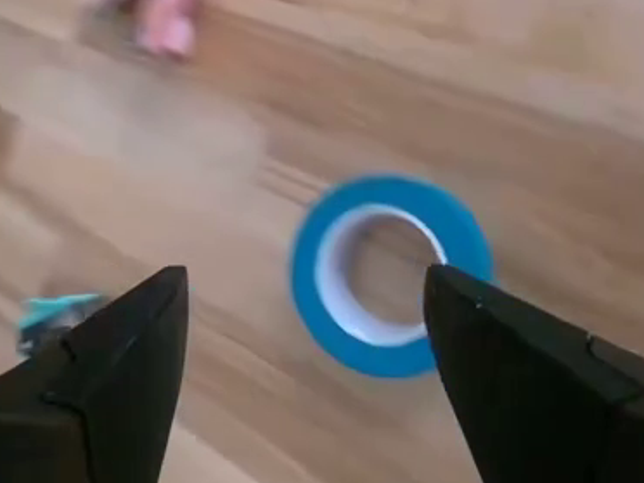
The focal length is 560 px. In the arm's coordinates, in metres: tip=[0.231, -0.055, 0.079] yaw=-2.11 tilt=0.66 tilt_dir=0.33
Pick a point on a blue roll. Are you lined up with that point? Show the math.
Blue roll: at (390, 274)
Where the gripper would land, going straight down: (429, 256)
Offset right in the picture ≈ -0.014 m
Offset up in the picture ≈ -0.006 m
Picture right, in the arm's axes = (cos(yaw), sin(yaw)) = (cos(-2.11), sin(-2.11)) = (-0.513, -0.858)
Picture up, in the arm's axes = (-sin(yaw), cos(yaw)) = (0.858, -0.513)
Move = offset right × picture right + offset up × picture up = -0.014 × (-0.513, -0.858) + (-0.006) × (0.858, -0.513) = (0.002, 0.015) m
Target = tip + move = (0.231, -0.055) + (0.002, 0.015) = (0.233, -0.040) m
Length of the move = √(0.002² + 0.015²) = 0.015 m
Lined up (within 0.02 m)? 0.015 < 0.02, so yes
